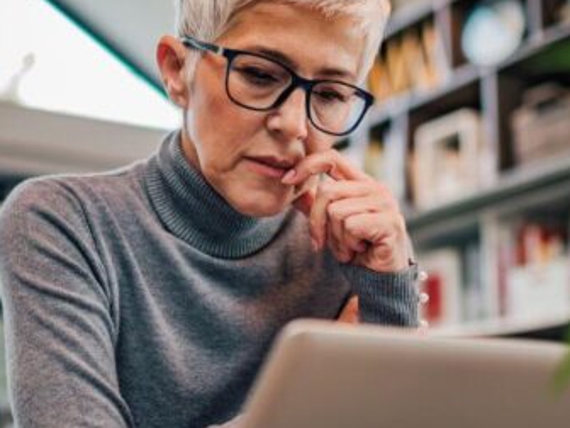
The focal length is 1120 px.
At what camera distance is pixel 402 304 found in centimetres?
113

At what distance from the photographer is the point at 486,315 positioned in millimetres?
3528

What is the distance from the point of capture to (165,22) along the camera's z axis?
195 inches

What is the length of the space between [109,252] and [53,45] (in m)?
3.97

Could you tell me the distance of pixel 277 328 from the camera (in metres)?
1.19

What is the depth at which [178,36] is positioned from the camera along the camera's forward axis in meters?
1.20

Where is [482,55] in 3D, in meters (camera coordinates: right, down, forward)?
(0.64, -0.52, 3.68)

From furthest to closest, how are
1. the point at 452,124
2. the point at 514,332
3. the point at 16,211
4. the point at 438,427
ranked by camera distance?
1. the point at 452,124
2. the point at 514,332
3. the point at 16,211
4. the point at 438,427

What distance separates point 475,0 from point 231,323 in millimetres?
2804

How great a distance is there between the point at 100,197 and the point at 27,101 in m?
3.71

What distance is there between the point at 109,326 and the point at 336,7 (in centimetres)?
38

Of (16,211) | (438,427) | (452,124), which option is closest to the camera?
(438,427)

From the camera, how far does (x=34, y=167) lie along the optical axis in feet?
15.2

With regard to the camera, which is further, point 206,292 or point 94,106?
point 94,106

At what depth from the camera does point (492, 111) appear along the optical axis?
3482 millimetres

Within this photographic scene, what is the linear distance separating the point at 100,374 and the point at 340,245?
0.97ft

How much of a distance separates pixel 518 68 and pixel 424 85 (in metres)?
0.51

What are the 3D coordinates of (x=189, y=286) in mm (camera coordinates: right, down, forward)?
(-99, 74, 1151)

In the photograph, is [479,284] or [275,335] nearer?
[275,335]

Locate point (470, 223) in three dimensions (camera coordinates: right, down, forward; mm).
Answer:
(604, 31, 3667)

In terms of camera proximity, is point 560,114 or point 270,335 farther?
point 560,114

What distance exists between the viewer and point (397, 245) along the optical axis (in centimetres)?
112

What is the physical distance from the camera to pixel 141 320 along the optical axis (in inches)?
43.8
